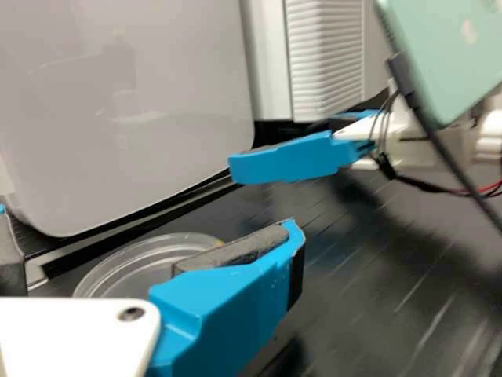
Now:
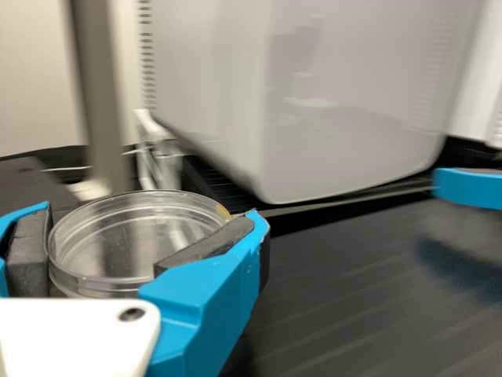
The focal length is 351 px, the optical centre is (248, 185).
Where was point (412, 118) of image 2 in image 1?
[209, 114]
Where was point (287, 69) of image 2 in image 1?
[16, 95]
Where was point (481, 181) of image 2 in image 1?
[255, 159]
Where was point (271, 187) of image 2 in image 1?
[52, 219]
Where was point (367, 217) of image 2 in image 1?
[175, 220]
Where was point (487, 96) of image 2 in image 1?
[279, 77]
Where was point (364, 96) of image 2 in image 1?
[136, 103]
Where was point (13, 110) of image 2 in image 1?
out of view
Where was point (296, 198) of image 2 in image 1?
[94, 222]
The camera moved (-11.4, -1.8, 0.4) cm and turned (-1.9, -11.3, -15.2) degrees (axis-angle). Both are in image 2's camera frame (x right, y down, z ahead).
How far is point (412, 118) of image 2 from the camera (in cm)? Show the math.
Same point in image 1: (209, 114)
Lens distortion: small
With the camera's turn undone = (209, 114) rotated by (1.9, 11.3, 15.2) degrees = (299, 103)
Disparity in x = 299 - 412 = -113 px
Pixels from centre = 299 - 248 = 51 px
Depth = (focal length * move right - pixels from centre * move ahead) / disparity = (351 * (-11.4) - 51 * 0.4) / (-113) = (-4001.4 - 20.4) / (-113) = -4021.8 / (-113) = 35.6 cm
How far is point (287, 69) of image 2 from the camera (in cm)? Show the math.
Same point in image 1: (16, 95)
Lens distortion: small
With the camera's turn undone = (16, 95) rotated by (1.9, 11.3, 15.2) degrees = (132, 47)
Disparity in x = 132 - 287 = -155 px
Pixels from centre = 132 - 248 = -116 px
Depth = (focal length * move right - pixels from centre * move ahead) / disparity = (351 * (-11.4) - (-116) * 0.4) / (-155) = (-4001.4 - (-46.4)) / (-155) = -3955 / (-155) = 25.5 cm
